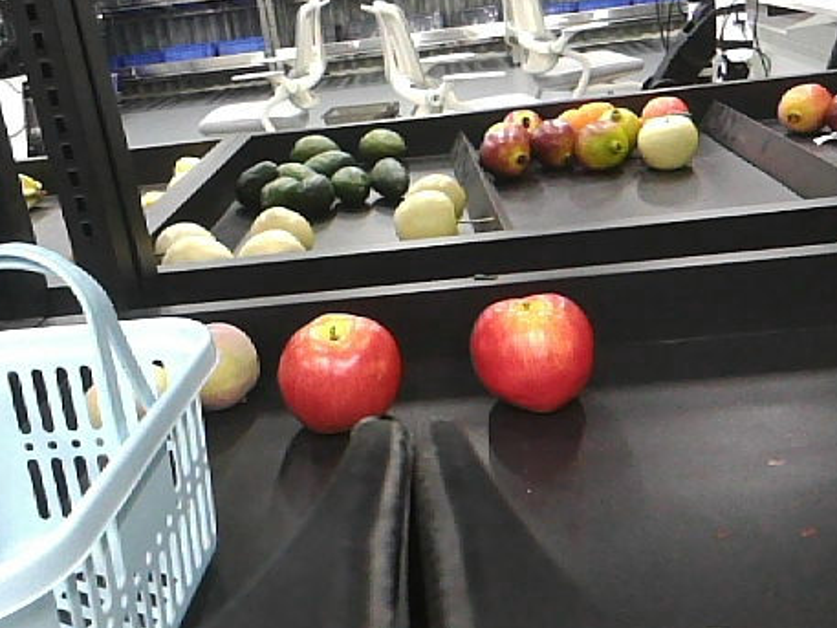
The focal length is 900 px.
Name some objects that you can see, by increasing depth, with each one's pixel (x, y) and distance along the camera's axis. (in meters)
1. red apple: [535, 352]; 0.678 m
2. red apple: [339, 370]; 0.685 m
3. red apple: [603, 143]; 1.332 m
4. red apple: [504, 151]; 1.344 m
5. red apple: [554, 141]; 1.373 m
6. red apple: [801, 108]; 1.385 m
7. red apple: [662, 105]; 1.444 m

